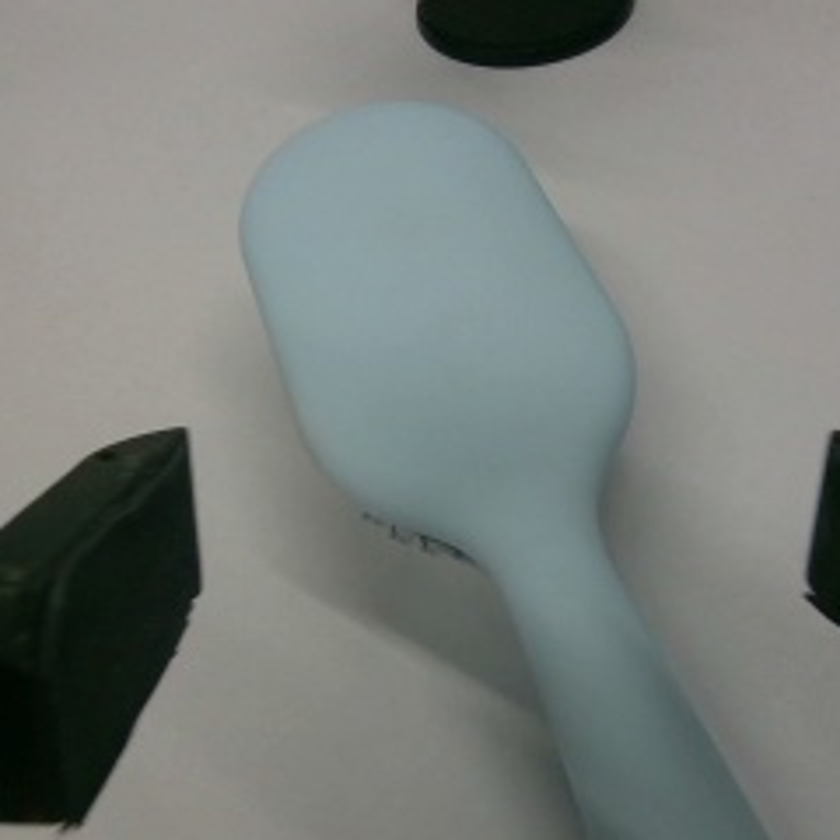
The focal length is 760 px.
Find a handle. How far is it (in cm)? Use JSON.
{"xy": [656, 789], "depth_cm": 11.2}
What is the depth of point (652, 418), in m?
0.183
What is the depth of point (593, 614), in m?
0.128
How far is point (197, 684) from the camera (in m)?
0.161
